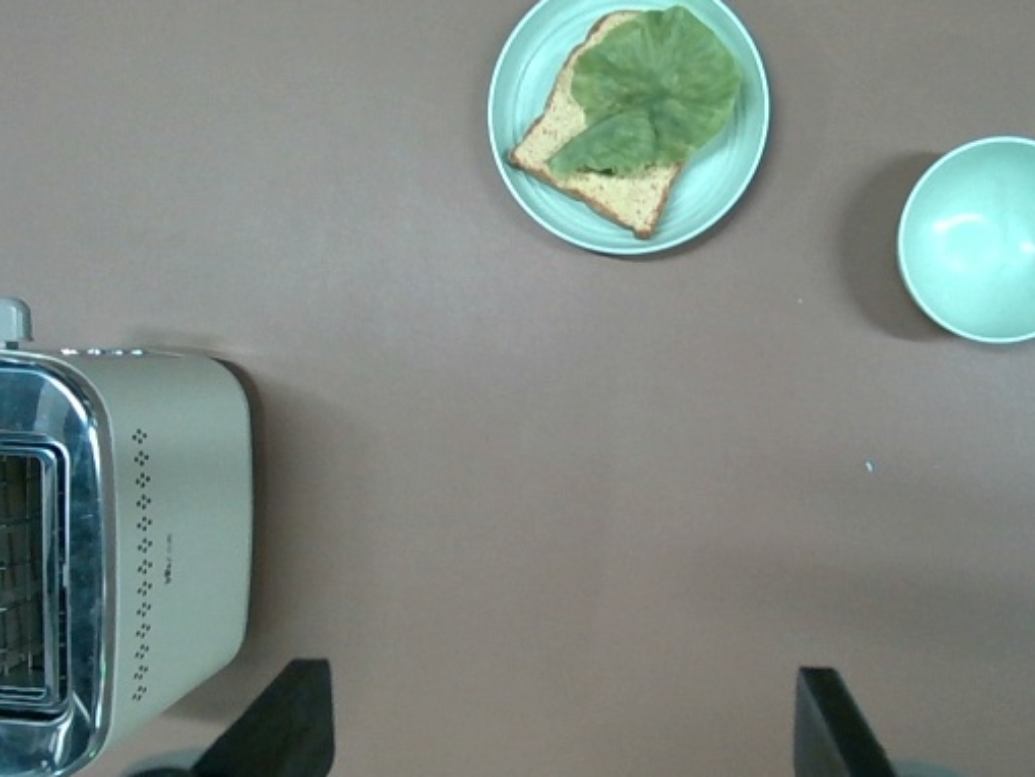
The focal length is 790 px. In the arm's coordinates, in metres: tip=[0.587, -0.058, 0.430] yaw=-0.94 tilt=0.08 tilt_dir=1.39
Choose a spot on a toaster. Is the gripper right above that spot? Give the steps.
Toaster: pixel (100, 546)
Spot straight below the gripper: (633, 476)
Gap right in the picture ≈ -0.294 m
Gap up in the picture ≈ -0.017 m
Picture right, in the arm's axes = (cos(yaw), sin(yaw)) = (cos(-0.94), sin(-0.94)) = (0.590, -0.808)
Picture up, in the arm's axes = (-sin(yaw), cos(yaw)) = (0.808, 0.590)
Move = gap right × picture right + gap up × picture up = -0.294 × (0.590, -0.808) + (-0.017) × (0.808, 0.590) = (-0.187, 0.228) m
Target = tip + move = (0.587, -0.058) + (-0.187, 0.228) = (0.400, 0.170) m
Distance to move = √((-0.187)² + 0.228²) = 0.295 m
Lined up (within 0.02 m)? 0.295 ≥ 0.02, so no
